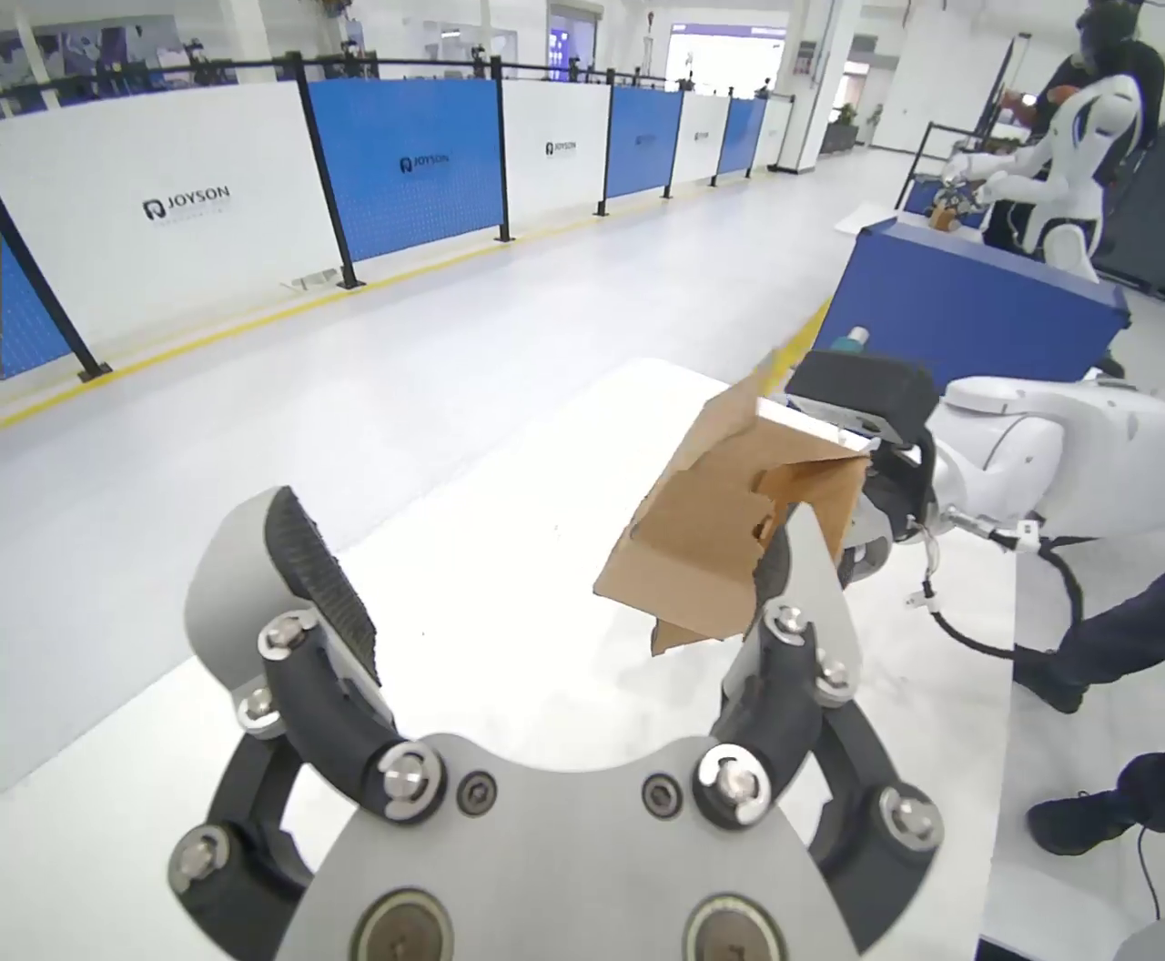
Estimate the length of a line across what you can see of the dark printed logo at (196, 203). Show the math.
True size ≈ 36.3 cm
Opposite edges: (145, 213), (229, 197)
Size in the image = √((229 − 145)² + (213 − 197)²) = 86 px
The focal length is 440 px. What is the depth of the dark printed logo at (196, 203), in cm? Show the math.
Distance from the camera = focal length × true size ÷ size in the image = 440 × 36.3 ÷ 86 = 185.7 cm
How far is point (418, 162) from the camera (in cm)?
260.9
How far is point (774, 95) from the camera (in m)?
4.991
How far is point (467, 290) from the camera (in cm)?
265.2
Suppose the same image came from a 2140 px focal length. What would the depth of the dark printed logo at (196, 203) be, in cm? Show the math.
Distance from the camera = focal length × true size ÷ size in the image = 2140 × 36.3 ÷ 86 = 903.3 cm
